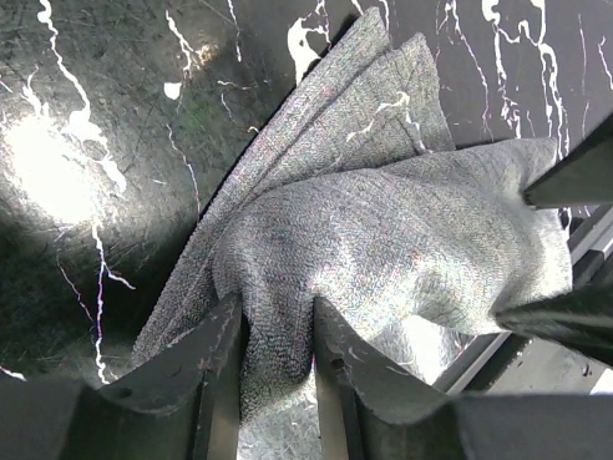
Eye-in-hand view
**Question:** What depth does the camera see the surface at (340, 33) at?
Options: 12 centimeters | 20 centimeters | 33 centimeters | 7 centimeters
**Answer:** 20 centimeters

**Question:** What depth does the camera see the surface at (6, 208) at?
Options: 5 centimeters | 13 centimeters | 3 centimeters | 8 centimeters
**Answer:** 13 centimeters

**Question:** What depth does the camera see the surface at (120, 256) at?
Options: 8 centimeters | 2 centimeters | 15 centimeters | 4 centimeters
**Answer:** 15 centimeters

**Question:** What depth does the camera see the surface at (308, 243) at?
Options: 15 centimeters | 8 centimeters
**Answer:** 15 centimeters

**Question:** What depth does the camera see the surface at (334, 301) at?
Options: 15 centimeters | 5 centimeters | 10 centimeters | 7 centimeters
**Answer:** 15 centimeters

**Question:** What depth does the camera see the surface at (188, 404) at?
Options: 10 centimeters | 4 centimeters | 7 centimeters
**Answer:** 7 centimeters

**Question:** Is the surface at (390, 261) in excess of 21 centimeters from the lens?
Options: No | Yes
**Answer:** No

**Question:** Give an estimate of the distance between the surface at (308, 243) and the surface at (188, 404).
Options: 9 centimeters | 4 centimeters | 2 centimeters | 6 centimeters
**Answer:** 9 centimeters

